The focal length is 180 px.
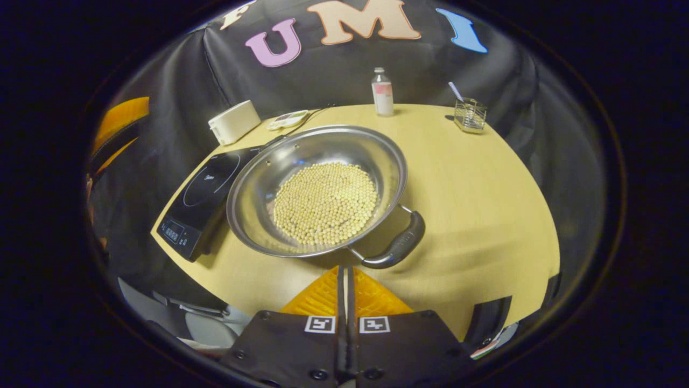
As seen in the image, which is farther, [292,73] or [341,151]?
[292,73]

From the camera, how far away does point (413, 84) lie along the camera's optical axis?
504 millimetres

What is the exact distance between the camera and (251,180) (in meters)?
0.278

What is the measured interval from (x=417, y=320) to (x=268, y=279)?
21.6 cm

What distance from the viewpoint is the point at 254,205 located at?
264mm

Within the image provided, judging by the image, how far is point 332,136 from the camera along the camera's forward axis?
324 mm

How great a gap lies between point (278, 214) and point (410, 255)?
214mm

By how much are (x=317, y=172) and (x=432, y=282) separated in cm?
28.3

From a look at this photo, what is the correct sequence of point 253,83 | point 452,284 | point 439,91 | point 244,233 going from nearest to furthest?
point 452,284 < point 244,233 < point 439,91 < point 253,83

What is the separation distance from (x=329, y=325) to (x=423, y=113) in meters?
0.654

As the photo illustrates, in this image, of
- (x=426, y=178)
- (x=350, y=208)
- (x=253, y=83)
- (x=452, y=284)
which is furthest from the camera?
(x=253, y=83)

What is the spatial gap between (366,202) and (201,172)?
483 mm

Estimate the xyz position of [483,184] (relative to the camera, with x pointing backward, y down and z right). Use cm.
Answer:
(-25.5, -3.2, 26.5)

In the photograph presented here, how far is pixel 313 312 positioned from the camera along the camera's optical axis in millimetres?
81

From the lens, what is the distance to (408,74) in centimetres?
46.7

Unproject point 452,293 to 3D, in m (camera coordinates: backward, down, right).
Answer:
(-0.152, 0.132, 0.131)

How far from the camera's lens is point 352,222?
9.43 inches

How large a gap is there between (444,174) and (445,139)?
0.520 feet

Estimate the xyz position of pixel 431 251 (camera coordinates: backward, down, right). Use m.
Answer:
(-0.199, 0.079, 0.114)

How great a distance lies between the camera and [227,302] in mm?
175

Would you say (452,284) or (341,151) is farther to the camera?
(341,151)

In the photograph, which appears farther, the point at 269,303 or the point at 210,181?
the point at 210,181

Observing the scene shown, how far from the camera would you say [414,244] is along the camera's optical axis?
0.502ft
